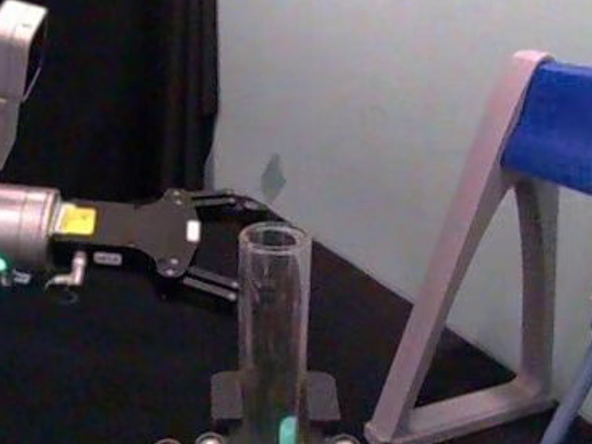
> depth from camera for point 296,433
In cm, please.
14.6 centimeters
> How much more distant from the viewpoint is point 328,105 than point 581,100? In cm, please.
40.7 centimeters
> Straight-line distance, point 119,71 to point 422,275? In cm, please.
59.8 centimeters
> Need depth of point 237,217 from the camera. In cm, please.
47.6 centimeters
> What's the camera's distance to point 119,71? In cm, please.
98.5 centimeters
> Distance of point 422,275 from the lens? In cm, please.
66.4 centimeters
